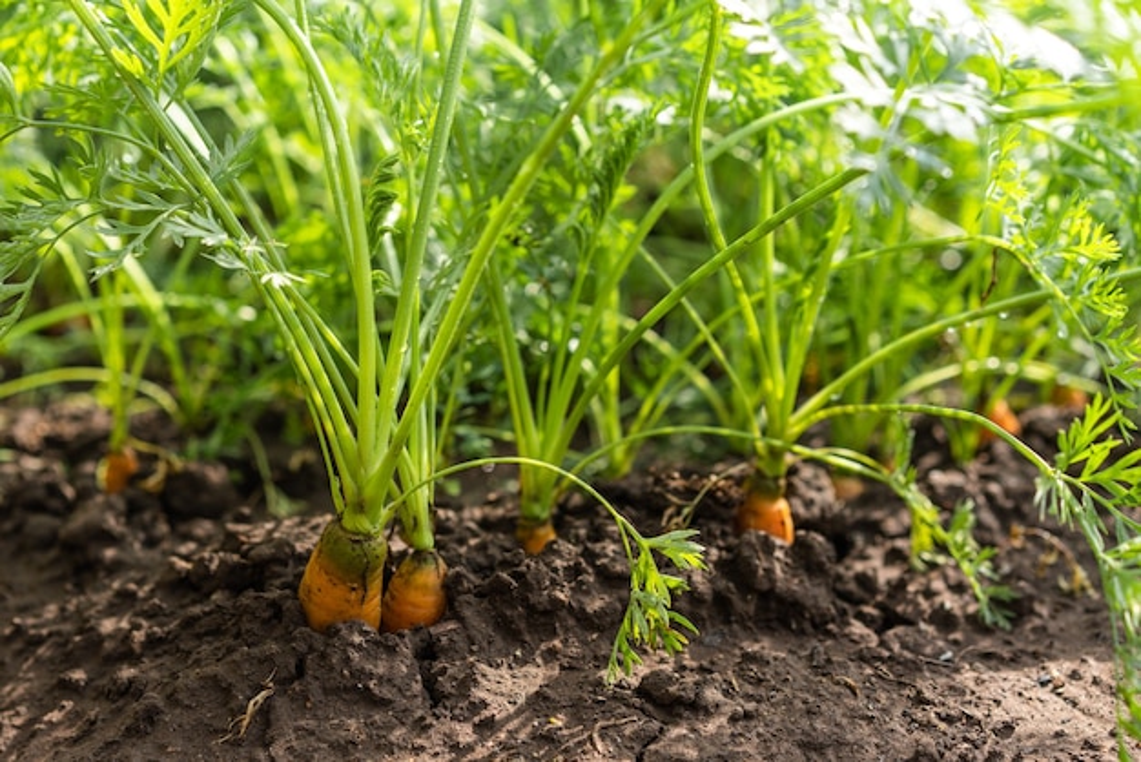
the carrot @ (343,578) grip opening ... 3.2 cm
